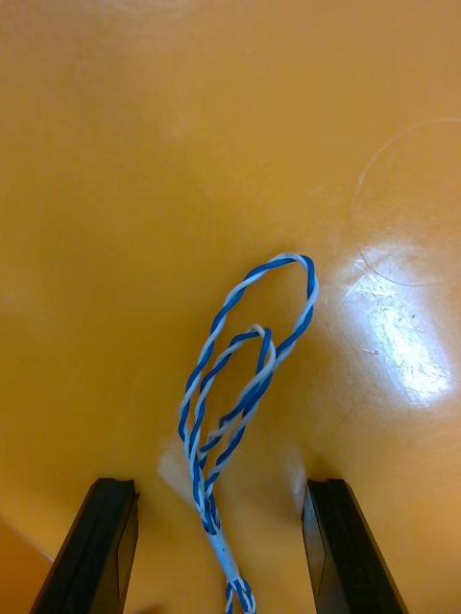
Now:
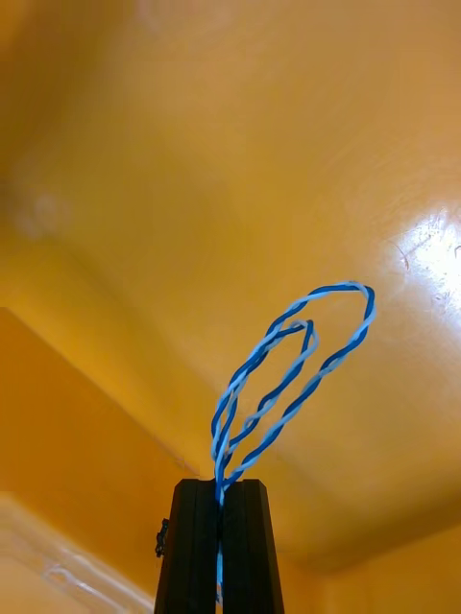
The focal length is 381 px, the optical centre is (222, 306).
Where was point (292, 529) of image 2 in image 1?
out of view
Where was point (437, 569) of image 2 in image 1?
out of view
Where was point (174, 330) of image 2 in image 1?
[18, 300]
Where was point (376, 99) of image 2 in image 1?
out of view
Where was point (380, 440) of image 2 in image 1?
[391, 532]
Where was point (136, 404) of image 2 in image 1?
out of view
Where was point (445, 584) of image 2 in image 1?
out of view
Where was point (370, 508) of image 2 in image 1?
out of view
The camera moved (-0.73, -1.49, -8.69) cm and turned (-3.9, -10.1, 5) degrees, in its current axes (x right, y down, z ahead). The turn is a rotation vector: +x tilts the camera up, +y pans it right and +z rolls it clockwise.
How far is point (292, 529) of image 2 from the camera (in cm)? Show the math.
In image 1: out of view, so can't triangulate
Depth ≈ 22.0 cm
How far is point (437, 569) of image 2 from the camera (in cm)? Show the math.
In image 1: out of view, so can't triangulate
Depth ≈ 19.7 cm
